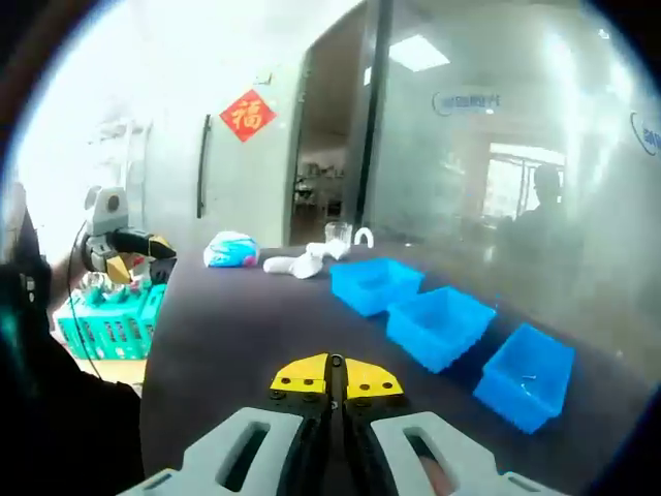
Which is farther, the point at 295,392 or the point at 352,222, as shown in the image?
the point at 352,222

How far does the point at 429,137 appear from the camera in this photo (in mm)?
581

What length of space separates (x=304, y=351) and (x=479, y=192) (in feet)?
1.79

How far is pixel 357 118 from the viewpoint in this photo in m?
0.78

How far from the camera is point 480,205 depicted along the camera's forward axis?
1.580ft

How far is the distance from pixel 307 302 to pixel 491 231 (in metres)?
0.47

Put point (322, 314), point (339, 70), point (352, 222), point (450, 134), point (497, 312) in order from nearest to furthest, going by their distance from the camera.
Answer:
point (322, 314), point (497, 312), point (450, 134), point (352, 222), point (339, 70)

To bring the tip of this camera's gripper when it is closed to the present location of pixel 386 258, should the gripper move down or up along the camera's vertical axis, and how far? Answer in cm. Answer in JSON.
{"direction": "up", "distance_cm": 4.7}

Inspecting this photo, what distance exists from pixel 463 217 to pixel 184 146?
1.77 m

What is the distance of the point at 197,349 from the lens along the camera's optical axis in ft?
0.74

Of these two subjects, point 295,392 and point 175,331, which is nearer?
point 295,392

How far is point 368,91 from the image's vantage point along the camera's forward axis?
2.319 ft

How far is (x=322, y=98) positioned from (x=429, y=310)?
147.3 cm

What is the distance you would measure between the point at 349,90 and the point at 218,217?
1.28m

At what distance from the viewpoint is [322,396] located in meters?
0.07

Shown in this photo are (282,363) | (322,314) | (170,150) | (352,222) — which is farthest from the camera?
(170,150)

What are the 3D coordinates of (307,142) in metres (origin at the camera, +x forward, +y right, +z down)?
(1.468, -0.261, -0.843)

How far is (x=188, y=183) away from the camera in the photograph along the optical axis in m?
1.28

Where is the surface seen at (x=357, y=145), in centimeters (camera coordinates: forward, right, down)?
(80.5, 6.3, -44.4)

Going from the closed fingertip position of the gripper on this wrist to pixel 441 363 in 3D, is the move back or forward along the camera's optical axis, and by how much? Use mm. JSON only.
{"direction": "forward", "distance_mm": 102}

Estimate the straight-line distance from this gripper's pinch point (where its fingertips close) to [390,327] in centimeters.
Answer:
19.5

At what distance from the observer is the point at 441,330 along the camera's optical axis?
33.4 cm

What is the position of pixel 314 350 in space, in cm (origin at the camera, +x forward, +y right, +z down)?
(27.0, -3.7, 12.7)

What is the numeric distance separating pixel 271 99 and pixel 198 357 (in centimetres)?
174.8

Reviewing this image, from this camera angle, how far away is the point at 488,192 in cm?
45.7

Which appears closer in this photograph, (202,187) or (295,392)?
(295,392)

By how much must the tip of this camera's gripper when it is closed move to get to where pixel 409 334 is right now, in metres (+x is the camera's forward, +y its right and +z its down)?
(0.146, 0.080, 0.052)
